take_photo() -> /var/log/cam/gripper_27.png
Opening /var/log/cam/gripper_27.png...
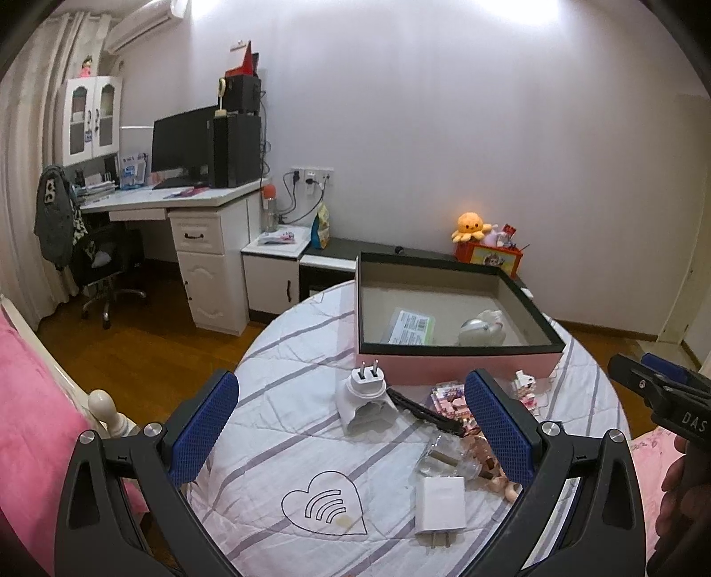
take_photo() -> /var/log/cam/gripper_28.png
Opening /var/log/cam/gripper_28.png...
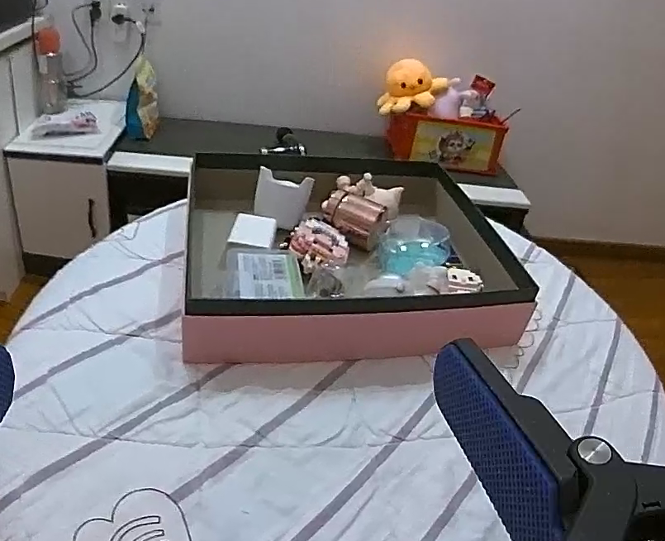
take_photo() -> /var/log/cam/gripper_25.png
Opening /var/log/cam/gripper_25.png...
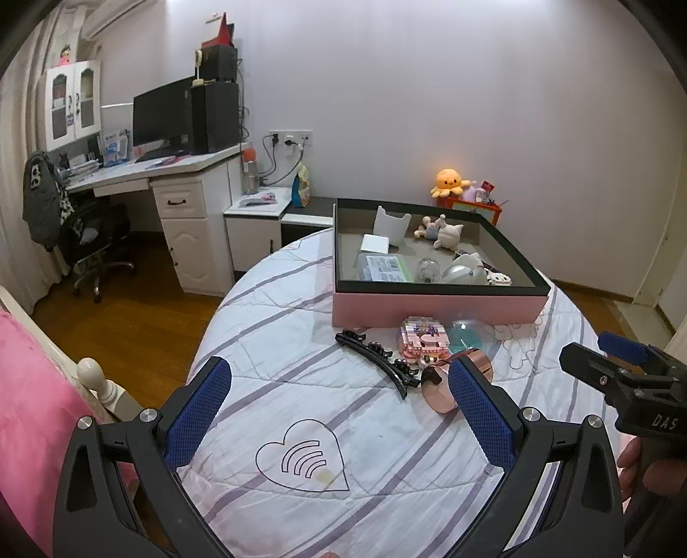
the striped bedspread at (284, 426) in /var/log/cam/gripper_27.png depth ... 0.23 metres.
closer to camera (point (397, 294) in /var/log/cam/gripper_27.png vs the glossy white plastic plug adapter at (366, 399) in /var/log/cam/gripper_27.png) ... The glossy white plastic plug adapter at (366, 399) in /var/log/cam/gripper_27.png.
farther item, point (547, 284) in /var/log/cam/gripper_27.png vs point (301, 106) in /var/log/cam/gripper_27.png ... Point (547, 284) in /var/log/cam/gripper_27.png.
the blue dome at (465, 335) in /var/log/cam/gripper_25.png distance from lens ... 0.26 metres.
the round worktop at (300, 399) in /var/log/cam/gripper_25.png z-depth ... 0.20 metres.
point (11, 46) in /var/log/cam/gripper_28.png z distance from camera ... 1.07 metres.
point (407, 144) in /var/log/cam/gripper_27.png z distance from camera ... 1.25 metres.
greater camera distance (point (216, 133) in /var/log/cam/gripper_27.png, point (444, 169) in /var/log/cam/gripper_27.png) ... Point (444, 169) in /var/log/cam/gripper_27.png.
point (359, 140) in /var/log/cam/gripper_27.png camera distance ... 1.27 metres.
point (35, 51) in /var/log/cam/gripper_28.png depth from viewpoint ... 1.18 metres.
